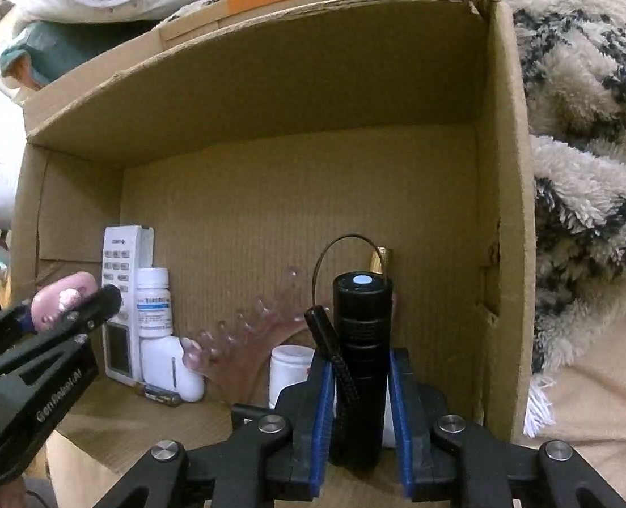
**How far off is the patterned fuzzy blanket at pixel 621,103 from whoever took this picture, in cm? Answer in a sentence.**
Measured from the camera, the patterned fuzzy blanket at pixel 621,103 is 11.5 cm away.

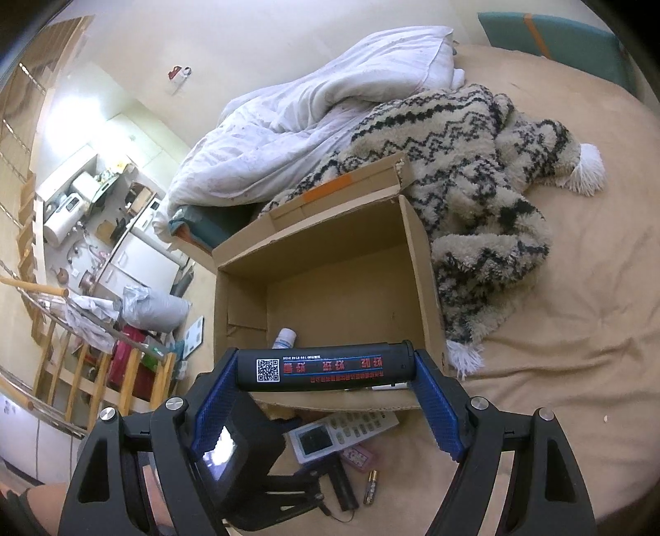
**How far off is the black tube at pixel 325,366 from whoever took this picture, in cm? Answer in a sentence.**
Measured from the camera, the black tube at pixel 325,366 is 10.0 cm away.

